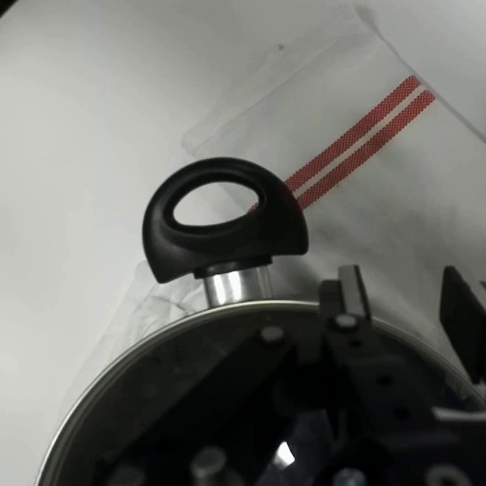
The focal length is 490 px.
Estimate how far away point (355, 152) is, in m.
0.350
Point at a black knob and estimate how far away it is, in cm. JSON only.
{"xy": [210, 250], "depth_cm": 24.0}
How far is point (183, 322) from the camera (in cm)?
23.8
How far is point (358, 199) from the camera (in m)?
0.347
